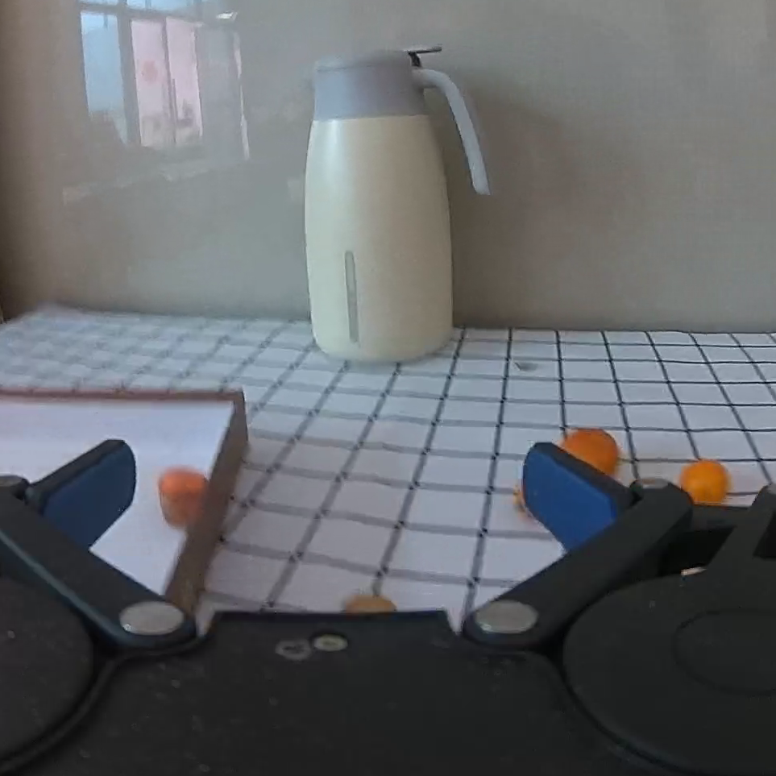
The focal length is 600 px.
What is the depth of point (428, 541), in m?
0.31
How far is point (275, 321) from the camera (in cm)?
67.2
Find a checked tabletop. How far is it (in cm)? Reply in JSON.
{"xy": [709, 394], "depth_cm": 41.7}
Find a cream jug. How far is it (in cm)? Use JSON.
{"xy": [378, 242], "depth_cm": 50.3}
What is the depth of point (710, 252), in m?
0.52
